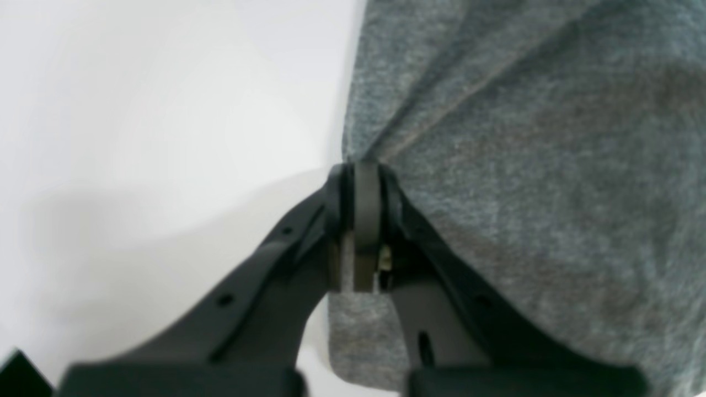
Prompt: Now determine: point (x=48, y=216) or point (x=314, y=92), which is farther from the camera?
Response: point (x=48, y=216)

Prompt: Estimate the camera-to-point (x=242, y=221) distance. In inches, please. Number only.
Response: 5.8

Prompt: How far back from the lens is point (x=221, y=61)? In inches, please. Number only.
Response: 4.5

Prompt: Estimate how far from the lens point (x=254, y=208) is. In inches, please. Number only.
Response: 5.6

